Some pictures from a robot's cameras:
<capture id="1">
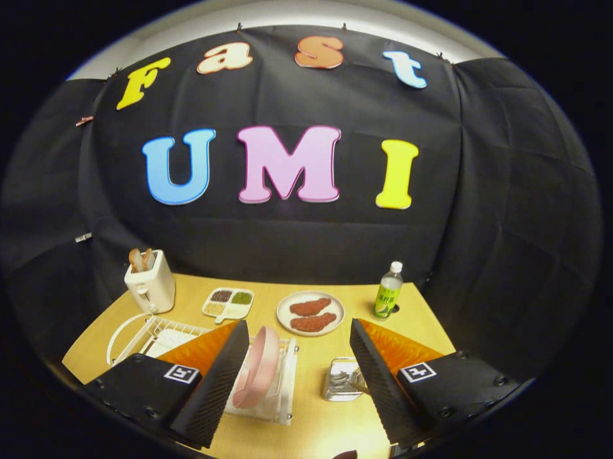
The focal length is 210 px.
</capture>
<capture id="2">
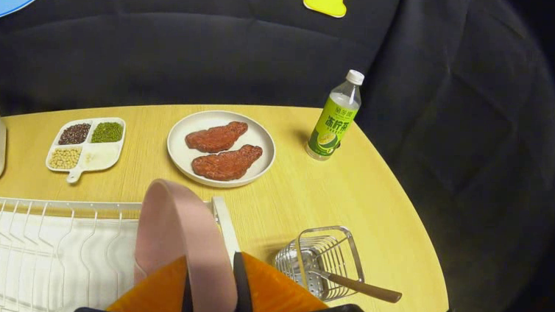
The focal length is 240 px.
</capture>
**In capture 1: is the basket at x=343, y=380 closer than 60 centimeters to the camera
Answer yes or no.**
Yes

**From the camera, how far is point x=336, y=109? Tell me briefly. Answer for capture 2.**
About 42.1 centimeters from the camera.

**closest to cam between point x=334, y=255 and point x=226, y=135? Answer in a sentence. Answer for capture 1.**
Point x=226, y=135 is nearer.

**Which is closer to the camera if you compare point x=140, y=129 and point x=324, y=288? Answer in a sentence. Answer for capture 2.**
That would be point x=324, y=288.

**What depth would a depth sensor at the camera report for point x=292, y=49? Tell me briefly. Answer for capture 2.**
About 61.8 centimeters.

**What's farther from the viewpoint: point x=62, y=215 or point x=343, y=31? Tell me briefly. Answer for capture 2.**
Point x=343, y=31.

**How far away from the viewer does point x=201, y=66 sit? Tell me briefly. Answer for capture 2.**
Roughly 54.7 centimeters.

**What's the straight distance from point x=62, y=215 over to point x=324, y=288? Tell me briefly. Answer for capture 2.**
About 39.0 centimeters, straight-line.

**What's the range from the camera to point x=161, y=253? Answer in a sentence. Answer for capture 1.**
The camera is 60.1 centimeters from point x=161, y=253.

